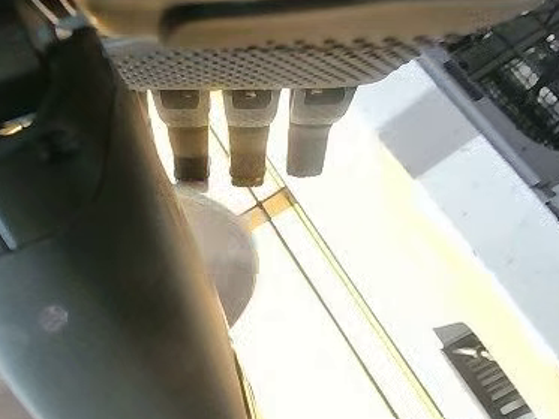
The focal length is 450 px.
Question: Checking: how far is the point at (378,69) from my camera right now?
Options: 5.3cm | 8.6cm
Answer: 8.6cm

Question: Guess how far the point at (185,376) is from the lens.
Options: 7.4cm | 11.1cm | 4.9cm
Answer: 7.4cm

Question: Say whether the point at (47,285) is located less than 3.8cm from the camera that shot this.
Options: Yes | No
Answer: No

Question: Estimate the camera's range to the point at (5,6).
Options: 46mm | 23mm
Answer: 46mm

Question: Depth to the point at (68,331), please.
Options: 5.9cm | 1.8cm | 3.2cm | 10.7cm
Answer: 5.9cm

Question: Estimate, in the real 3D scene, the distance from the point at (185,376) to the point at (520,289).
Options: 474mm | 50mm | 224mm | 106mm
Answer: 224mm

